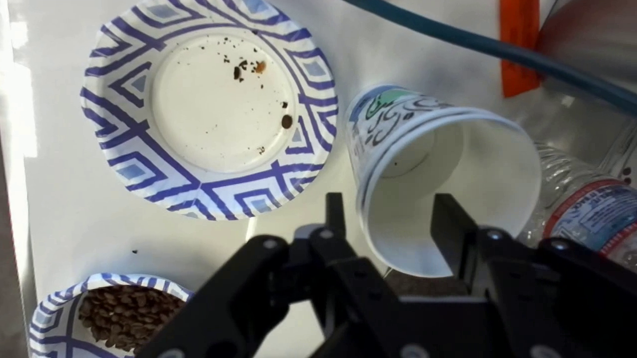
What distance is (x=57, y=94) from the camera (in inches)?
9.65

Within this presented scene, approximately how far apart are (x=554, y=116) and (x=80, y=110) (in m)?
0.36

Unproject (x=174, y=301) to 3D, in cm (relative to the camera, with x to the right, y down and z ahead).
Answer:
(-12.8, 11.0, 32.8)

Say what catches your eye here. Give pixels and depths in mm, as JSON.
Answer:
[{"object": "bowl", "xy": [213, 108], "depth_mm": 260}, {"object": "bottle", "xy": [597, 213], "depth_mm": 194}]

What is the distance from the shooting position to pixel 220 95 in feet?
0.84

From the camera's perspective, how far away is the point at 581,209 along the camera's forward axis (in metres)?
0.20

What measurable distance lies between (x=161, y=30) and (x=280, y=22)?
7.0 cm

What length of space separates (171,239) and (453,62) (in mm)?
263

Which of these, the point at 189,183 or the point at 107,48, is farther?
the point at 189,183

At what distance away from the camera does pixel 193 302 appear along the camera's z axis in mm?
92

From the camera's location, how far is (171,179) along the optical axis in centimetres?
25.6

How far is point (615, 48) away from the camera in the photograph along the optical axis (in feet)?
0.71

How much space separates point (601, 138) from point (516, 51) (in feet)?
0.60

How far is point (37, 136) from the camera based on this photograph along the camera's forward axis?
25.6cm

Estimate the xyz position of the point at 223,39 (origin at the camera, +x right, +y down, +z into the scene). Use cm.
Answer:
(-6.1, -9.1, 23.9)

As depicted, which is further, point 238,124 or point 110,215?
point 110,215

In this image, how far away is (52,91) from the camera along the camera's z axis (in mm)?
244

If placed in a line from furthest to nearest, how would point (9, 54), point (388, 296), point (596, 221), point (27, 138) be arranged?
point (27, 138)
point (9, 54)
point (596, 221)
point (388, 296)
